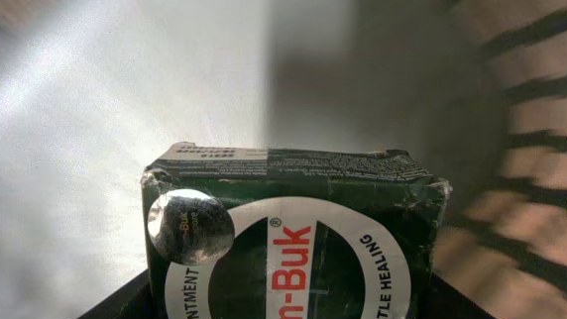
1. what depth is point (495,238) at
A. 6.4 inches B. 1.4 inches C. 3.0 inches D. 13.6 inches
A.
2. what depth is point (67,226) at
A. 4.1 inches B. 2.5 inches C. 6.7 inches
C.
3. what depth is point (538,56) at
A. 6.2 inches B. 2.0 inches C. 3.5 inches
A.
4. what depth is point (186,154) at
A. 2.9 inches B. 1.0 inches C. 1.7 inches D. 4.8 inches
A.
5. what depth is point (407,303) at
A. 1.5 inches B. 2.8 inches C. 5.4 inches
B.
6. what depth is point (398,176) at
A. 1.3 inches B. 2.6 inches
B.
